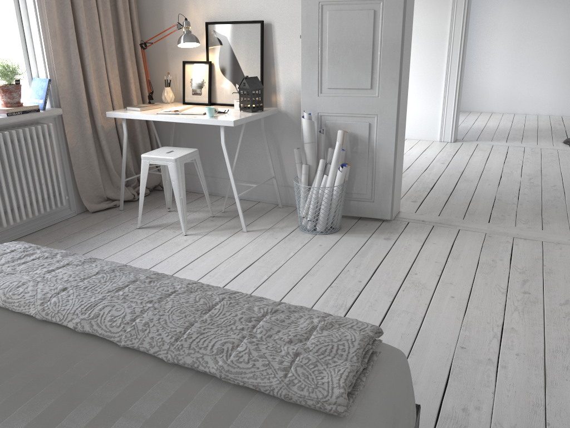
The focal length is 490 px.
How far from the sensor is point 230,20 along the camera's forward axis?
370cm

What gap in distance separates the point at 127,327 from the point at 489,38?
843 centimetres

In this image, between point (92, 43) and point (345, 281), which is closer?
point (345, 281)

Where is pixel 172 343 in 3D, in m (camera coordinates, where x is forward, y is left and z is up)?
(1.18, 0.27, -0.31)

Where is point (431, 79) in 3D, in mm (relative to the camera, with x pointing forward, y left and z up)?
(6071, -1804, 1625)

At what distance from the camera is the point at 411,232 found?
3.40 metres

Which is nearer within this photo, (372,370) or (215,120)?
(372,370)

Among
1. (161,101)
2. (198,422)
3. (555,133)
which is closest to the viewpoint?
(198,422)

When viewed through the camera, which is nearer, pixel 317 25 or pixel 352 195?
pixel 317 25

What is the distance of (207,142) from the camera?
4.13 metres

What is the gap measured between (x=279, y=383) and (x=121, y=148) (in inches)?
131

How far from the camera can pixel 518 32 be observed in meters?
7.90

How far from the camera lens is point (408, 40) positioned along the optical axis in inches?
130

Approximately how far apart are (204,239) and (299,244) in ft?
2.11

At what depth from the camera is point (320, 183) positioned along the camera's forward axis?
11.1ft

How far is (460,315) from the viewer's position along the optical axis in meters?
2.40

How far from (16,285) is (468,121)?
7320 mm

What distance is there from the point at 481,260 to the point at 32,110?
305 centimetres

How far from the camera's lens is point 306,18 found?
3284 mm

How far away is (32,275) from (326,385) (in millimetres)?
1003

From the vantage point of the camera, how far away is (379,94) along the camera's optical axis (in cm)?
331

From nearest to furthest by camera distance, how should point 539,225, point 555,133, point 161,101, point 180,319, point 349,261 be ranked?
point 180,319, point 349,261, point 539,225, point 161,101, point 555,133

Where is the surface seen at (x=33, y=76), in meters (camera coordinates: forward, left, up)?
(3.46, 1.76, 0.95)
